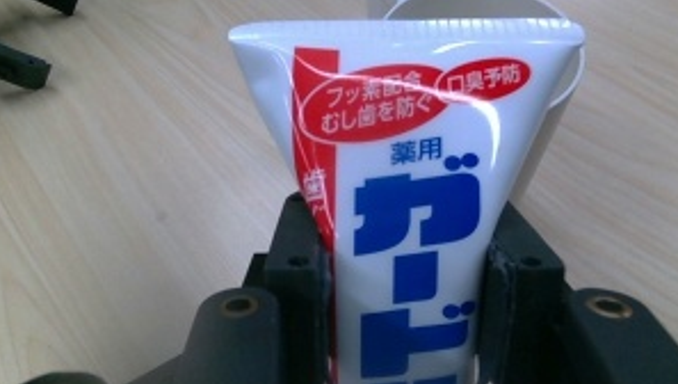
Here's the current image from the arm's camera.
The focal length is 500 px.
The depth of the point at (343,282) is 8.4 centimetres.
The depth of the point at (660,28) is 31.9 centimetres.
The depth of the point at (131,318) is 23.7 centimetres.
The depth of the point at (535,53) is 7.4 centimetres.
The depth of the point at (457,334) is 8.7 centimetres.
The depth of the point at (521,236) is 8.3 centimetres.
